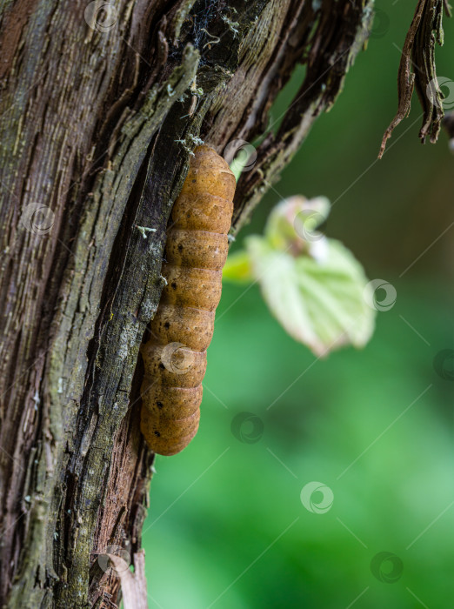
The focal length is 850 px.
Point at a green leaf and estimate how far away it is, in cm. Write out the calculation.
Pixel: (315, 294)
Endpoints: (247, 239), (369, 337)
Size in the image = √((369 - 247)² + (337 - 239)²) = 156 px
Physical size ≈ 2.3 cm
Distance from the camera = focal length × physical size / size in the image = 850 × 2.3 / 156 = 12.5 cm
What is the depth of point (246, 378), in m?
0.162
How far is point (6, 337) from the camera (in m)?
0.073
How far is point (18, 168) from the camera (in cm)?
7.3
